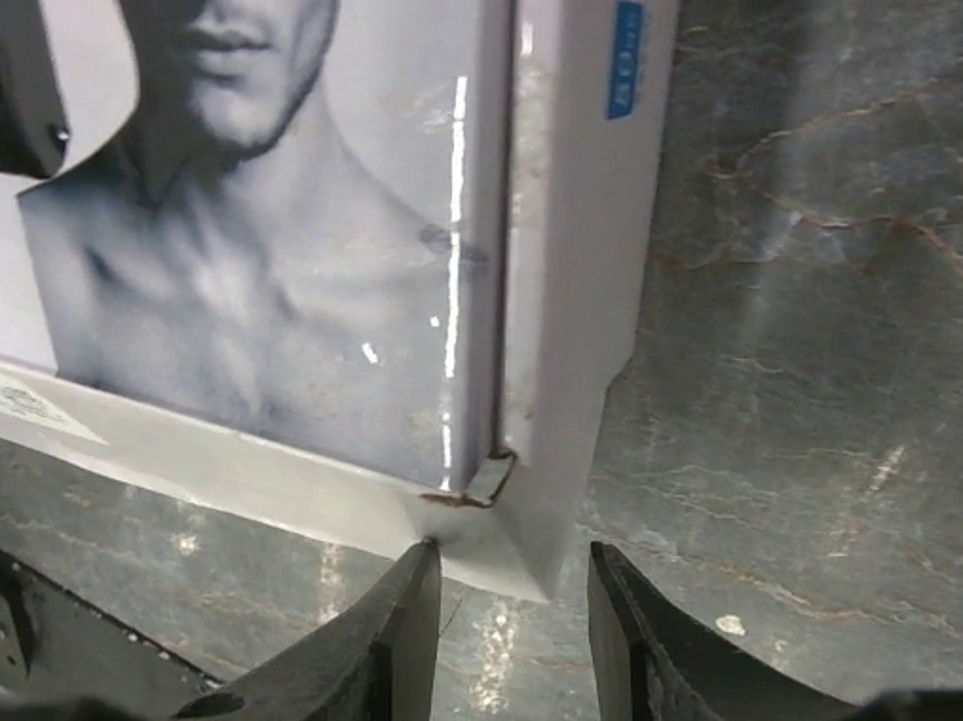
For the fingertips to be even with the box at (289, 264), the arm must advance 11 mm.
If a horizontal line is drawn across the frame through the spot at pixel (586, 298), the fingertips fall below it.
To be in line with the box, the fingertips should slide 32 mm left.
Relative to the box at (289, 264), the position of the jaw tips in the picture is lower.
